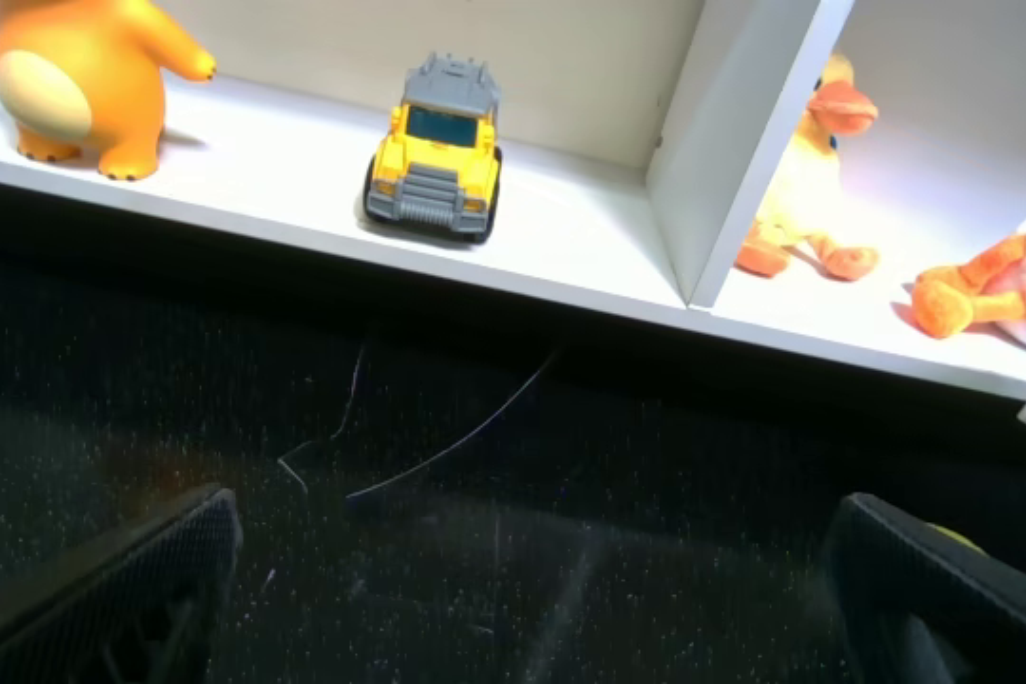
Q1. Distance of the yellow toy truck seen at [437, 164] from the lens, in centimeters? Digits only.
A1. 27.4

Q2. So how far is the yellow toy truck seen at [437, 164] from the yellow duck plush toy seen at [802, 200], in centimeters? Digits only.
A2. 21.4

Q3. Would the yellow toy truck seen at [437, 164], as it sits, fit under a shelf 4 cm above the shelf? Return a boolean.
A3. false

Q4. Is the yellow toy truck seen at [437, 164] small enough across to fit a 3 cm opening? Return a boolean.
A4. false

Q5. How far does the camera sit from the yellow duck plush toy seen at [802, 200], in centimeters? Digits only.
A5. 34.9

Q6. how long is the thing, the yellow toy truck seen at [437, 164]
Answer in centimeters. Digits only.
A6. 8.0

